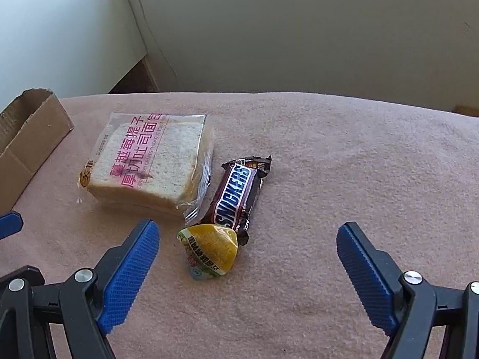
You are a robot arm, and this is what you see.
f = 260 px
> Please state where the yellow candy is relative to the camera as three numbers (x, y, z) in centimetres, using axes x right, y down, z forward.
(-2.2, 5.7, 15.7)
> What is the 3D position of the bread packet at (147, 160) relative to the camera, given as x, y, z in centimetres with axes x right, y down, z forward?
(-7.8, 0.5, 19.7)
